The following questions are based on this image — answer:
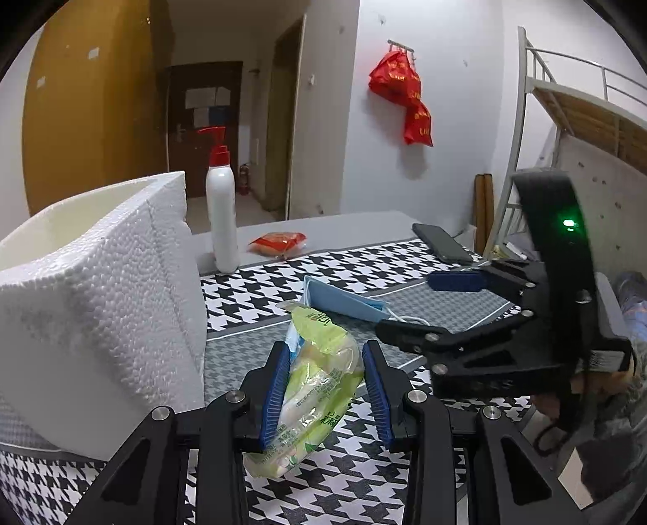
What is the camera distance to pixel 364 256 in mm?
418

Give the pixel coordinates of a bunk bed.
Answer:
[572,130]

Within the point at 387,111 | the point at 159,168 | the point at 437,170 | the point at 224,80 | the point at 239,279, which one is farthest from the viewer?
the point at 224,80

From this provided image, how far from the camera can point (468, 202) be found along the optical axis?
6.491ft

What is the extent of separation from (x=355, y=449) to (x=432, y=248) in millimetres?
393

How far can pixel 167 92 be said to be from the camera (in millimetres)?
2414

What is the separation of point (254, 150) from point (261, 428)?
3504mm

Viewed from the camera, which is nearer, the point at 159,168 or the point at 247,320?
the point at 247,320

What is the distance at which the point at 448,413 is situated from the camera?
6.4 centimetres

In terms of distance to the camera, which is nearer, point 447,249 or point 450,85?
point 447,249

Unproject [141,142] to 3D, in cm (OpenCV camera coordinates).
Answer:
(-147.2, -101.6, 152.8)

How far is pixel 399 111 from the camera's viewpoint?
1.294 m

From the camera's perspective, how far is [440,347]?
124mm

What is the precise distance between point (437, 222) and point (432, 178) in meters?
0.396

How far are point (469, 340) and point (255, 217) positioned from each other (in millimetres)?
2768

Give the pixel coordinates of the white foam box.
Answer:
(90, 308)

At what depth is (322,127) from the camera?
4.814 feet

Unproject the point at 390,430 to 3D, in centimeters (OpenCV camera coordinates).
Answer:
(2.1, 5.1, 6.4)

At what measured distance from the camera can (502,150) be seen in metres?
1.777
